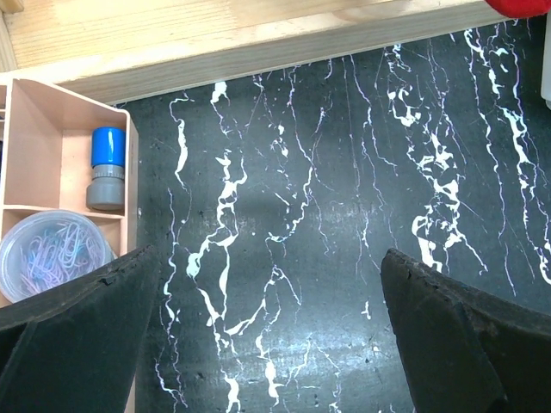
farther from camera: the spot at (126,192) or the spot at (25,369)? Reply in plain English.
The spot at (126,192) is the more distant one.
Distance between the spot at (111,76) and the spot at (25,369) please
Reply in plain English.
About 263 mm.
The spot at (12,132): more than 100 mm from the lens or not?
Yes
